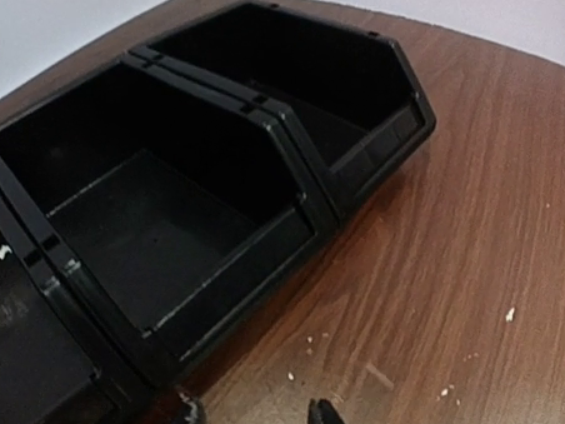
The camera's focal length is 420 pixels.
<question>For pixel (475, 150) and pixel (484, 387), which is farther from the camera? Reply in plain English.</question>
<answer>Of pixel (475, 150) and pixel (484, 387), the one with the larger depth is pixel (475, 150).</answer>
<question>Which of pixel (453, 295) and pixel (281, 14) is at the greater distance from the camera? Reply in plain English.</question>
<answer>Between pixel (453, 295) and pixel (281, 14), the greater distance from the camera belongs to pixel (281, 14).</answer>
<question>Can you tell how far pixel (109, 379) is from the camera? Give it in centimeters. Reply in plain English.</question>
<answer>Relative to the camera, pixel (109, 379) sits at a depth of 14.4 cm.</answer>
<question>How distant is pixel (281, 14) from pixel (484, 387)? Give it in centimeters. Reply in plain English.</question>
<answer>The Euclidean distance from pixel (484, 387) to pixel (281, 14) measures 28.0 cm.</answer>
